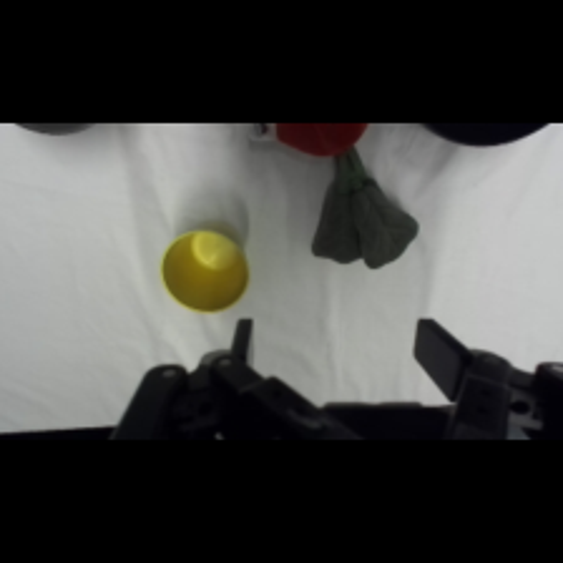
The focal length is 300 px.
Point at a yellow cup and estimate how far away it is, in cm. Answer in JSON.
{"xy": [204, 270], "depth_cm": 34.6}
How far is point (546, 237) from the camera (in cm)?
35.5
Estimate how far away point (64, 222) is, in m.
0.323
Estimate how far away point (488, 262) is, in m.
0.365
